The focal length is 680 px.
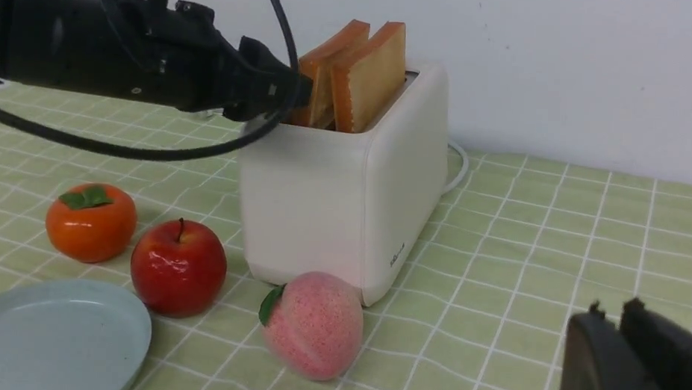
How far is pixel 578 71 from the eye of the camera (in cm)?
77.6

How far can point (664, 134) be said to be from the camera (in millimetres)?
768

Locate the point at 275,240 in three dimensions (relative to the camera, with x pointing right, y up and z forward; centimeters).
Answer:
(-6.0, -3.9, 57.8)

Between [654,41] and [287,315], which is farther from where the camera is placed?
[654,41]

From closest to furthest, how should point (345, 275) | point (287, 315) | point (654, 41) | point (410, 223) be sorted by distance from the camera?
point (287, 315) < point (345, 275) < point (410, 223) < point (654, 41)

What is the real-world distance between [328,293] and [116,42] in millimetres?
232

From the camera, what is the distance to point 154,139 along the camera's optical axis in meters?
0.946

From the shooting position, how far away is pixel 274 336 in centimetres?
50.9

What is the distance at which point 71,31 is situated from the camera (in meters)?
0.385

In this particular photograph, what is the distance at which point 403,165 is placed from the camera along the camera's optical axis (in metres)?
0.582

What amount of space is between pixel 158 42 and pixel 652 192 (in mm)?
568

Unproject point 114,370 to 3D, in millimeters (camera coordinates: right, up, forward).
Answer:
(-185, -141, 543)

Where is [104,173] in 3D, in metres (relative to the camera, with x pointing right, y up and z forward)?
(-0.307, 0.027, 0.862)

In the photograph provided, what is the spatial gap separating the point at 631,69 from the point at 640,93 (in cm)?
3.0

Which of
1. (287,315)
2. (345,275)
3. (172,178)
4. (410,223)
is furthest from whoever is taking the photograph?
(172,178)

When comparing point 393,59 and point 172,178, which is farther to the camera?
point 172,178

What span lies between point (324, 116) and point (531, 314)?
0.246m

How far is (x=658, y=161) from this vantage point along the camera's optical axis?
786 mm

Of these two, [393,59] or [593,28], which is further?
[593,28]

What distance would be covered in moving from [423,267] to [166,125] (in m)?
0.500

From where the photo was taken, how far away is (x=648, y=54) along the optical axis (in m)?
0.736

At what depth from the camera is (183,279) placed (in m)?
0.568

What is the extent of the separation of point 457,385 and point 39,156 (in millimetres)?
668
